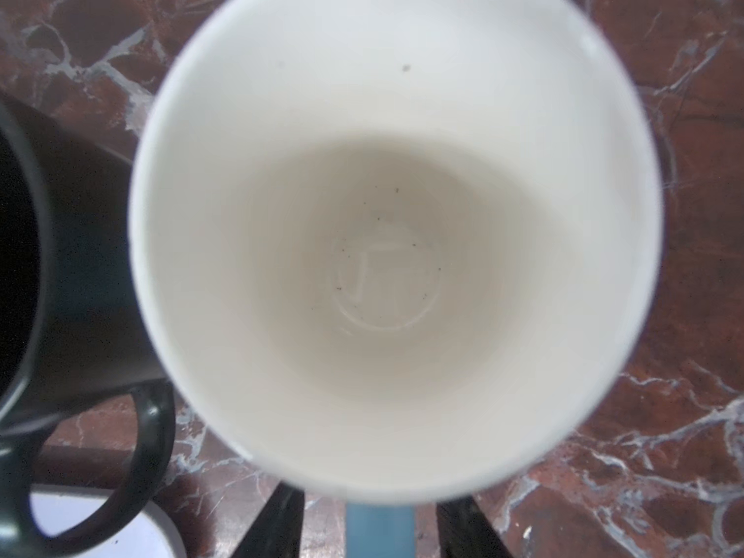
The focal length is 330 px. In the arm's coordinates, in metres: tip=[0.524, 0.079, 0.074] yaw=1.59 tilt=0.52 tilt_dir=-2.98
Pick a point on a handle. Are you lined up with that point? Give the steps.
Handle: at (379, 547)
Where the gripper would land: (362, 487)
Error right in the picture ~ 0.005 m
Error up in the picture ~ 0.003 m
Picture right, in the arm's axes = (cos(yaw), sin(yaw)) = (cos(1.59), sin(1.59)) = (-0.019, 1.000)
Picture up, in the arm's axes = (-sin(yaw), cos(yaw)) = (-1.000, -0.019)
Move = error right * picture right + error up * picture up = 0.005 * (-0.019, 1.000) + 0.003 * (-1.000, -0.019) = (-0.003, 0.005) m
Target = tip + move = (0.524, 0.079) + (-0.003, 0.005) = (0.521, 0.084) m
Length of the move = sqrt((-0.003)**2 + 0.005**2) = 0.006 m
Lined up (within 0.02 m)? 0.006 < 0.02, so yes
